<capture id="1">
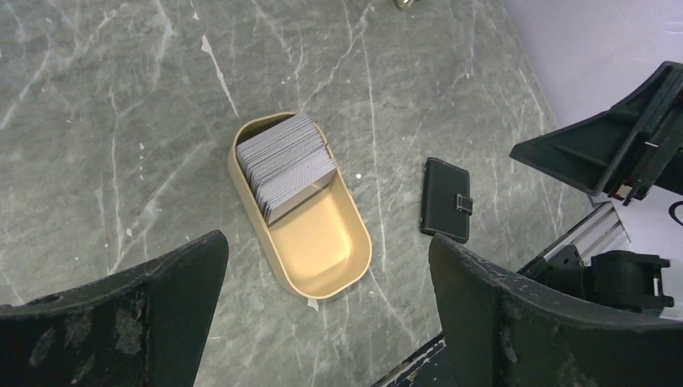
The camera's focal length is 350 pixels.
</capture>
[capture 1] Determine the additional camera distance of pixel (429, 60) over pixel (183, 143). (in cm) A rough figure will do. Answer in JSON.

{"value_cm": 20}

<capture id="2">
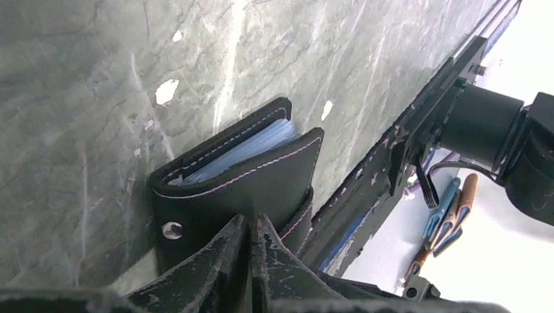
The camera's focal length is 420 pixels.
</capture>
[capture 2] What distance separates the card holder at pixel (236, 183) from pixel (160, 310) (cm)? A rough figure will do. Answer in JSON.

{"value_cm": 7}

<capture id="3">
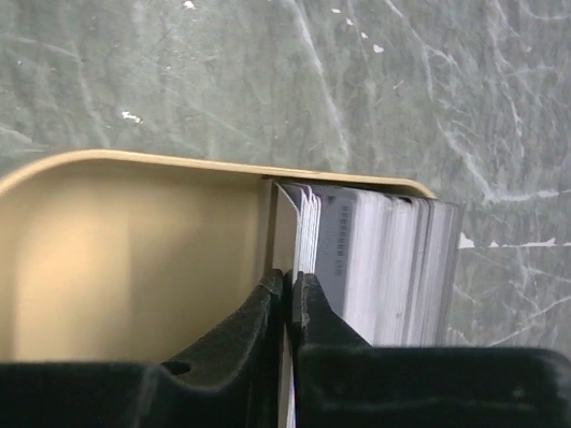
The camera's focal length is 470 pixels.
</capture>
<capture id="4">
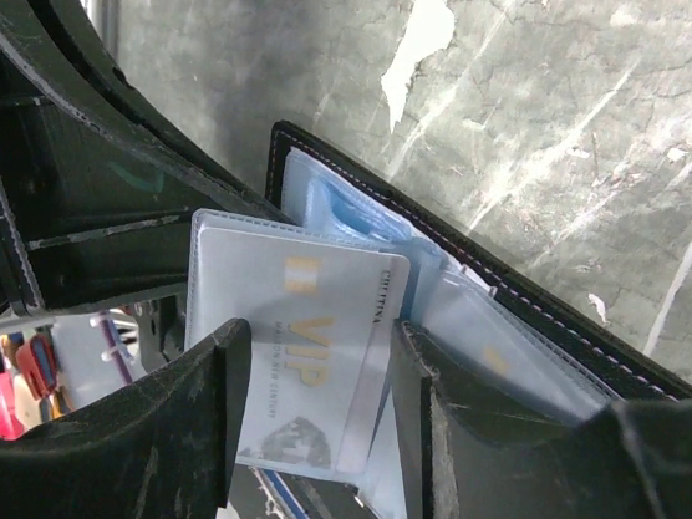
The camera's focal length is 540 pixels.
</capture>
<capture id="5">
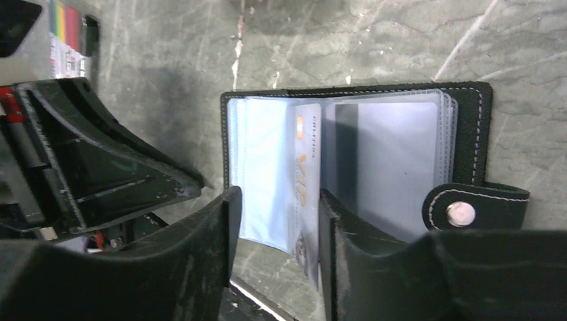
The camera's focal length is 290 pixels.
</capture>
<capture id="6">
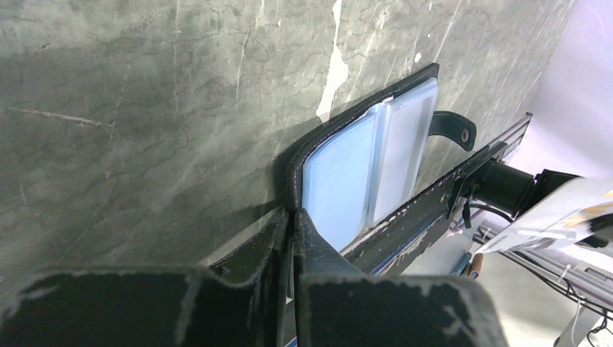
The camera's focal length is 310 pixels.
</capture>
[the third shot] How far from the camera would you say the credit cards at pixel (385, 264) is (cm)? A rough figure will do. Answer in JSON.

{"value_cm": 21}

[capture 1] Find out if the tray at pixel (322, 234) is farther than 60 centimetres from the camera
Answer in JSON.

{"value": false}

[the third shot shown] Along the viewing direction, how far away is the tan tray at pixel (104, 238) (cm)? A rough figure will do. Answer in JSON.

{"value_cm": 17}

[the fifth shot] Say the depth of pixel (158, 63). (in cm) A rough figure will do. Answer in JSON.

{"value_cm": 25}

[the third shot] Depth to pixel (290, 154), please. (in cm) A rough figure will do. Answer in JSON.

{"value_cm": 21}

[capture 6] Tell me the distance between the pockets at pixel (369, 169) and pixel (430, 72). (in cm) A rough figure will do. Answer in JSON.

{"value_cm": 8}

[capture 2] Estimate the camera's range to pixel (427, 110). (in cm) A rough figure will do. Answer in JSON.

{"value_cm": 35}

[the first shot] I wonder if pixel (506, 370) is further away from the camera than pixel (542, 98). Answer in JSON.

{"value": false}

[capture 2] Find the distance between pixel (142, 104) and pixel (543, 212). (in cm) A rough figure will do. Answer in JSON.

{"value_cm": 35}

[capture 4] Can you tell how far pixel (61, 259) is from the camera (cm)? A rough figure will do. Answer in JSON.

{"value_cm": 16}

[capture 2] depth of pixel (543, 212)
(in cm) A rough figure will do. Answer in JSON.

{"value_cm": 35}

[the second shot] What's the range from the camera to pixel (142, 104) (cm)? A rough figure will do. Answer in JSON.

{"value_cm": 11}

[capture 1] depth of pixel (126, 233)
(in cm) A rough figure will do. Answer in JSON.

{"value_cm": 31}

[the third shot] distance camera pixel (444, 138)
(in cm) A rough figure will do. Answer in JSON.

{"value_cm": 27}

